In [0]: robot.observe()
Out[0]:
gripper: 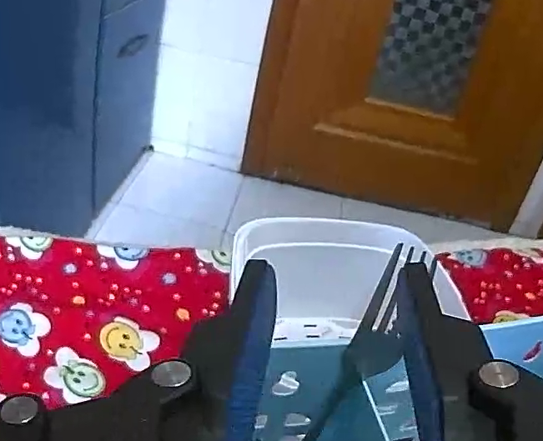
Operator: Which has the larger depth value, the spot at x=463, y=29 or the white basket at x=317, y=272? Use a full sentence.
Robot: In this photo, of the spot at x=463, y=29 and the white basket at x=317, y=272, the more distant one is the spot at x=463, y=29.
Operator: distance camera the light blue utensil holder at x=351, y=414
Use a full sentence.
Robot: The camera sees the light blue utensil holder at x=351, y=414 at a depth of 198 mm.
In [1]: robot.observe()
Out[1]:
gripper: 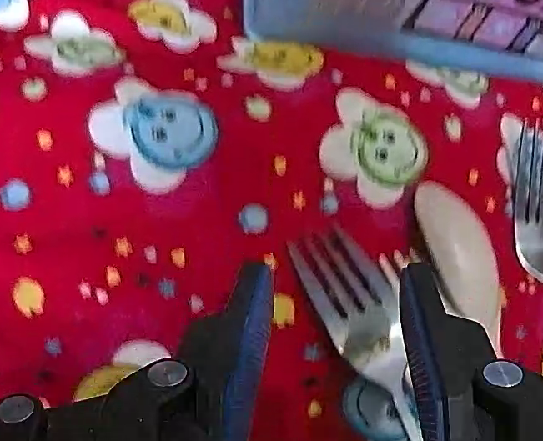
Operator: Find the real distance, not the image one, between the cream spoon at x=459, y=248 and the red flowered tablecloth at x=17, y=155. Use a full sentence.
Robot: Measured in 3D, the distance from the cream spoon at x=459, y=248 to the red flowered tablecloth at x=17, y=155 is 142 mm.
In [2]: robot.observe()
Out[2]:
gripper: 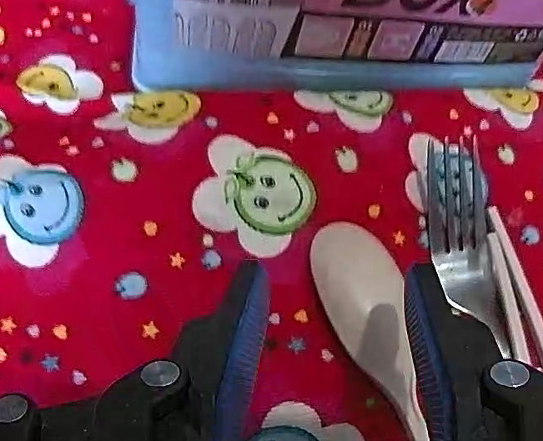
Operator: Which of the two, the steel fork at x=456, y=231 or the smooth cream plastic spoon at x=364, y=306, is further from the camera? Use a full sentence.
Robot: Of the steel fork at x=456, y=231 and the smooth cream plastic spoon at x=364, y=306, the one farther from the camera is the steel fork.
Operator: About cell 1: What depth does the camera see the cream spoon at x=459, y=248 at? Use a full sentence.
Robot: The cream spoon at x=459, y=248 appears at a camera distance of 160 mm.
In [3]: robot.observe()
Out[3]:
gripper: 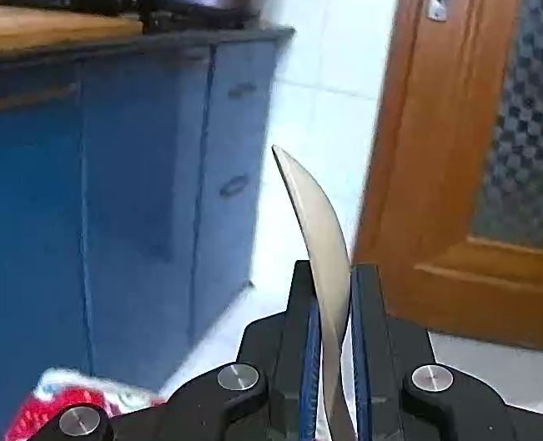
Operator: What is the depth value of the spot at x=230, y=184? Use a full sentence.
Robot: The distance between the lens and the spot at x=230, y=184 is 1239 mm.
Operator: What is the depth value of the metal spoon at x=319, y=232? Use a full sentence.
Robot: The metal spoon at x=319, y=232 appears at a camera distance of 115 mm.
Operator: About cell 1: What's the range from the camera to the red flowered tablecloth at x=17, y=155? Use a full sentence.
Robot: Along the camera's viewing axis, the red flowered tablecloth at x=17, y=155 is 143 mm out.
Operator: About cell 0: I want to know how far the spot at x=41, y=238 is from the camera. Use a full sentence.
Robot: The distance between the lens and the spot at x=41, y=238 is 367 mm.
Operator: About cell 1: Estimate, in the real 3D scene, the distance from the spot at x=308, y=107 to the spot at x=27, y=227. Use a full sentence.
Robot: Measured in 3D, the distance from the spot at x=308, y=107 to the spot at x=27, y=227 is 98 mm.
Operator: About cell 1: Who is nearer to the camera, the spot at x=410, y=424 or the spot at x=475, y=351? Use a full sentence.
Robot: Out of the spot at x=410, y=424 and the spot at x=475, y=351, closest to the camera is the spot at x=475, y=351.
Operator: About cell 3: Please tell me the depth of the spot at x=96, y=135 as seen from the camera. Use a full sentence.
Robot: The camera sees the spot at x=96, y=135 at a depth of 686 mm.
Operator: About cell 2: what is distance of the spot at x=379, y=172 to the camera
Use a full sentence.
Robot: Looking through the camera, the spot at x=379, y=172 is about 177 mm away.
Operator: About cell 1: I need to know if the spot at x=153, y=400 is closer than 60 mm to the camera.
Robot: no
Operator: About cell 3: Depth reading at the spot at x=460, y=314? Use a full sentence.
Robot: The distance from the camera to the spot at x=460, y=314 is 1398 mm.
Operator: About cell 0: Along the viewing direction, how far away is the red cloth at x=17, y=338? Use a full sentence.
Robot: Along the camera's viewing axis, the red cloth at x=17, y=338 is 306 mm out.
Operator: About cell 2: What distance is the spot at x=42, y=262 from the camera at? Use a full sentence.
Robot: Looking through the camera, the spot at x=42, y=262 is about 149 mm away.
